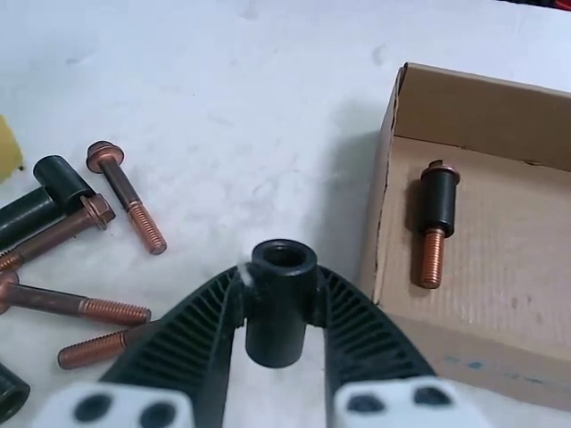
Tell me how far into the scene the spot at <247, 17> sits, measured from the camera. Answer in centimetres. It's roughly 33.3 cm from the lens.
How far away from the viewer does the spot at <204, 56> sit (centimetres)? About 30.0 cm from the camera.
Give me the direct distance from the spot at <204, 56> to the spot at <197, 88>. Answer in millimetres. My estimate is 37 mm.
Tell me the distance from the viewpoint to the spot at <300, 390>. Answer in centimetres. That's 17.3 cm.
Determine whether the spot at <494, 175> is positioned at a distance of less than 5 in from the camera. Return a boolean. False
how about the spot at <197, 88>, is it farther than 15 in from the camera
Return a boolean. False
